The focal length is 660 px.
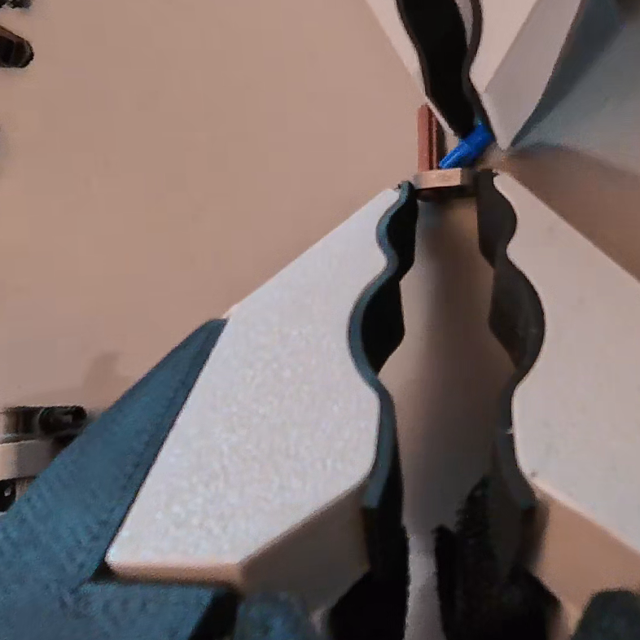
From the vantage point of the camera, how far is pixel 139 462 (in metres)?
0.08

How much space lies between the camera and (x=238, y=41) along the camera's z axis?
18.0 centimetres

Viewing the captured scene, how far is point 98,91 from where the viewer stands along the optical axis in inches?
7.92

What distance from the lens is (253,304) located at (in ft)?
0.33

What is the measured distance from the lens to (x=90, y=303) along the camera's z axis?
19.6 centimetres

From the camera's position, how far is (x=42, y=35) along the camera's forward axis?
21.2 centimetres
